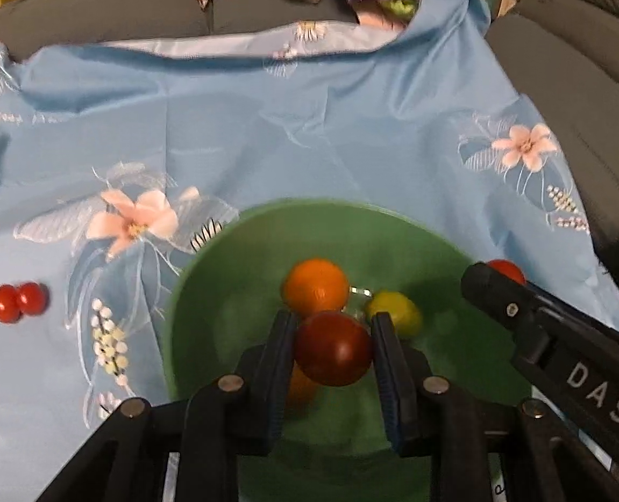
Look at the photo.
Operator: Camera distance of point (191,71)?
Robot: 44.6 centimetres
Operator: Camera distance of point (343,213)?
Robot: 23.2 centimetres
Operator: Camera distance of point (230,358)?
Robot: 20.4 centimetres
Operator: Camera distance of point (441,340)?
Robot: 22.9 centimetres
